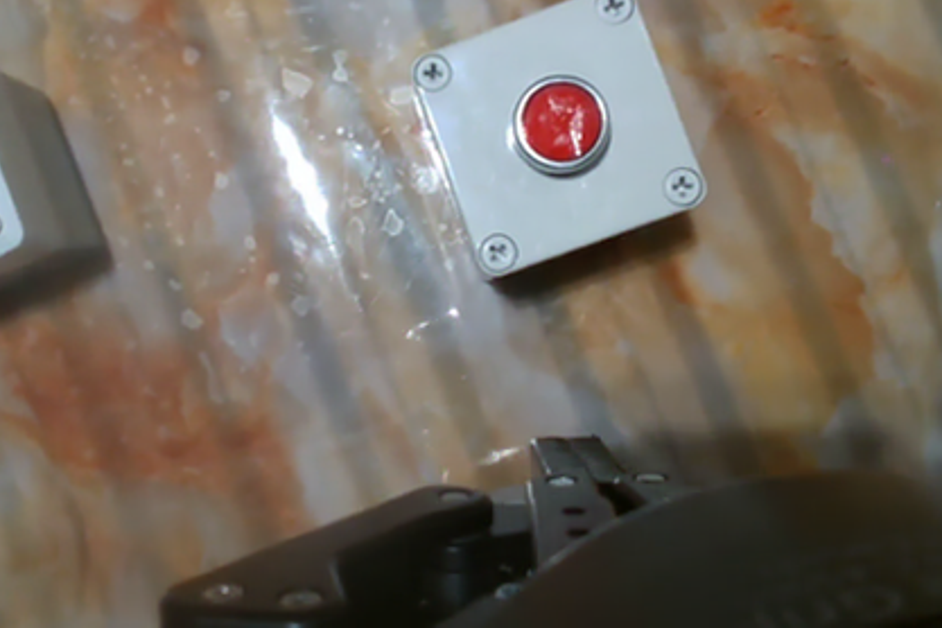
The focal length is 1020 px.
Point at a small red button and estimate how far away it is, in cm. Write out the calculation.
Position in the image: (561, 118)
Edge pixels: (520, 123), (604, 123)
Apparent size = 604 - 520 = 84 px
Real size ~ 2.5 cm
Distance = focal length * real size / apparent size = 1020 * 2.5 / 84 = 30.4 cm
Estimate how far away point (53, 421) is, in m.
0.406
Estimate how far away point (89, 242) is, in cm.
39.6
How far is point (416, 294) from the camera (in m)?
0.401
